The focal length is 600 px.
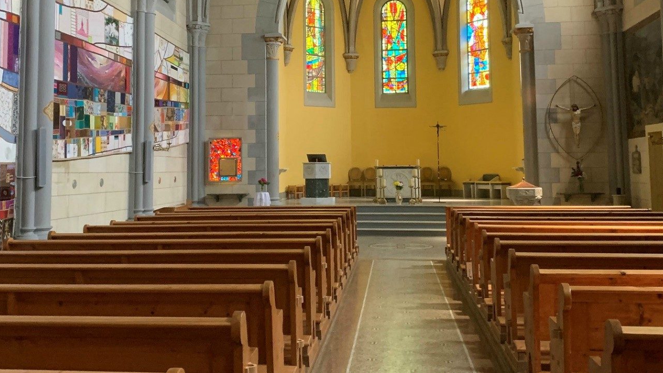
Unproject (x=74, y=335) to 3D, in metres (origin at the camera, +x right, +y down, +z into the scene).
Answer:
(-0.89, 0.52, 2.10)

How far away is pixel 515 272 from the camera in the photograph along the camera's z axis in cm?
387

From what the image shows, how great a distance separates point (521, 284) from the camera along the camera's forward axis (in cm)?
392

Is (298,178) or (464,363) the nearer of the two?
(464,363)

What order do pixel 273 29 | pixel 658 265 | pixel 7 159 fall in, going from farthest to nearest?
pixel 273 29
pixel 7 159
pixel 658 265

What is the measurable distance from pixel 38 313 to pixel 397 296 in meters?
4.44

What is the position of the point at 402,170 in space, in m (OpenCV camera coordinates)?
(1.82, -0.41, 15.48)

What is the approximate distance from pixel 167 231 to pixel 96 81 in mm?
4123

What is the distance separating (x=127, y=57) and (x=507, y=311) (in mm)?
8347

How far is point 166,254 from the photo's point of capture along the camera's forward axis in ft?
13.6

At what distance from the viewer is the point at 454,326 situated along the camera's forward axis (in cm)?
535

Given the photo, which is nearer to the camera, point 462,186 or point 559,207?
point 559,207

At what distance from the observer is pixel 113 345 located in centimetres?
209

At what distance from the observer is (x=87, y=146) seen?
29.2ft

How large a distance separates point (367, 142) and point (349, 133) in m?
0.68

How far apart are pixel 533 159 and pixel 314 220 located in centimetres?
834

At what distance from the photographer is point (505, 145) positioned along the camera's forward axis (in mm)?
17695

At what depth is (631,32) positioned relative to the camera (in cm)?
1262

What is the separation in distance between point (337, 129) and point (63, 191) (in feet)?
40.5

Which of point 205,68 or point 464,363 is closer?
point 464,363

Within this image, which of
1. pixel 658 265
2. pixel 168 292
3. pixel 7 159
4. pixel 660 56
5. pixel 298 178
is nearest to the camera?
pixel 168 292

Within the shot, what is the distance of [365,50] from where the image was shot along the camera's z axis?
20360 mm

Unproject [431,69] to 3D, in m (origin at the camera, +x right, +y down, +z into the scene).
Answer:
(3.32, -3.88, 20.05)
